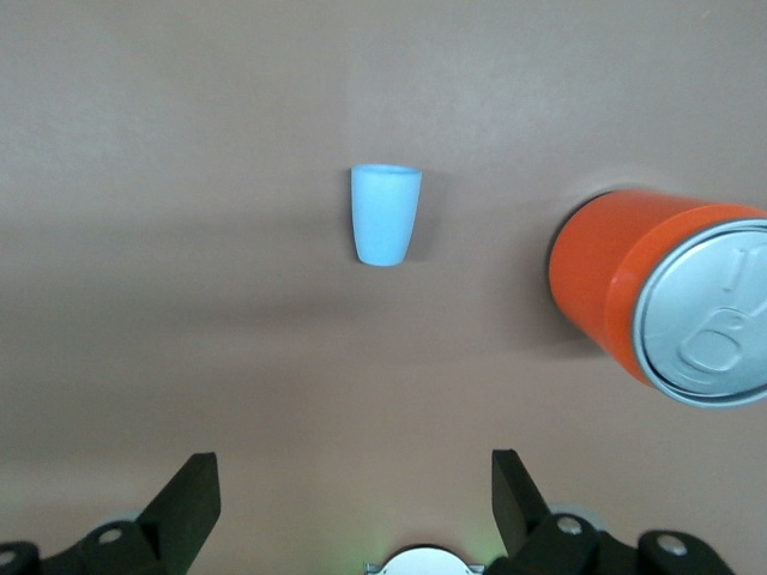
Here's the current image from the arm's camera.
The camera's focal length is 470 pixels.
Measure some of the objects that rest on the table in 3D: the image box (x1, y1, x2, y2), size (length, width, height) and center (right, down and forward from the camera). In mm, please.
light blue cup: [351, 164, 422, 266]; [111, 74, 66]; [1, -83, 532] mm

